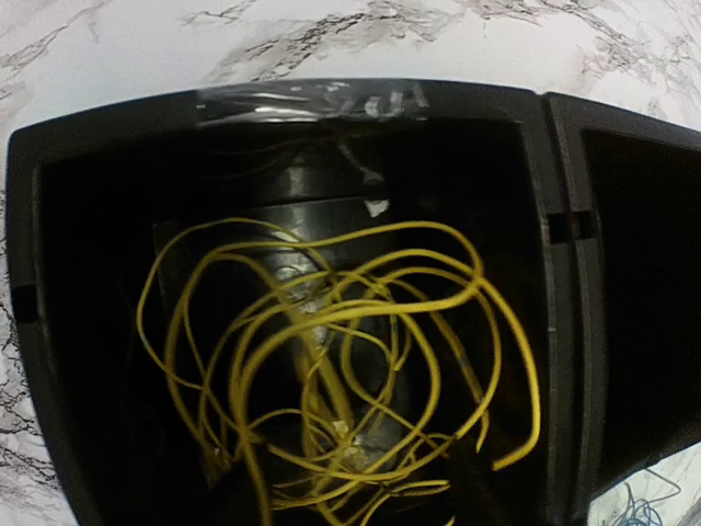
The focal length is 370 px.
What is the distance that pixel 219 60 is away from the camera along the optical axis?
0.433ft

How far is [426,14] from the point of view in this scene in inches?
6.14

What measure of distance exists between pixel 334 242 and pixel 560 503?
0.371 ft

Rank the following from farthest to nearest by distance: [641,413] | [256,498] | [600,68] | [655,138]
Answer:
[600,68]
[641,413]
[655,138]
[256,498]

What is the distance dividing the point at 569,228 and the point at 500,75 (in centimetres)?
12.9

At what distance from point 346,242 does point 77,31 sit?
0.165 meters

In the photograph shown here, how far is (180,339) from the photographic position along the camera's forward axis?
116mm

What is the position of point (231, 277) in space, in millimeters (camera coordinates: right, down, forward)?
(-44, 3, 124)

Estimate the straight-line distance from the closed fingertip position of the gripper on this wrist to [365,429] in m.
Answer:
0.040

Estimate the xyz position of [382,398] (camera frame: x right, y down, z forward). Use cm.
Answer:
(1.0, 4.8, 13.4)

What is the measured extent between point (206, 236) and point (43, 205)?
0.205 ft

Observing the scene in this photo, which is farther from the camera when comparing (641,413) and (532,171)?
(641,413)

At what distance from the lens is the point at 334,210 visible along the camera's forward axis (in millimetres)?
131

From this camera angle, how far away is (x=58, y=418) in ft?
0.202

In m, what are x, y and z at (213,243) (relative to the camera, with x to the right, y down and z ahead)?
(-0.050, -0.009, 0.122)

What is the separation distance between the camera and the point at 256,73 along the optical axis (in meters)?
0.136

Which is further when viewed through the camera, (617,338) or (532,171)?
(617,338)

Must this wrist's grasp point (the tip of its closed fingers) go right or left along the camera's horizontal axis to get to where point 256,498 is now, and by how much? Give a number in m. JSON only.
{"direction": "left", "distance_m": 0.022}

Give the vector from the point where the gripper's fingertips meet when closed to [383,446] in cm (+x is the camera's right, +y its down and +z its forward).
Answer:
(0.9, 1.7, 4.2)

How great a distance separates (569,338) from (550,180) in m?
0.038

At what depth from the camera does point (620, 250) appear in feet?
0.563

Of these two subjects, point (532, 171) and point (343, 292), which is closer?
point (532, 171)

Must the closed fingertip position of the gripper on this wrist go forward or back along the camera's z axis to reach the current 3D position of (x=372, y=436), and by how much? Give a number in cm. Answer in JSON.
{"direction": "forward", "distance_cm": 4.0}

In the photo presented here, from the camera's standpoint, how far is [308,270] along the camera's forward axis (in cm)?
12.9

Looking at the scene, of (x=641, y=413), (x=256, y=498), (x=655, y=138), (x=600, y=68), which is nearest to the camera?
(x=256, y=498)

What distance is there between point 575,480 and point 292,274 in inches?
4.43

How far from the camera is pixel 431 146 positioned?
0.087m
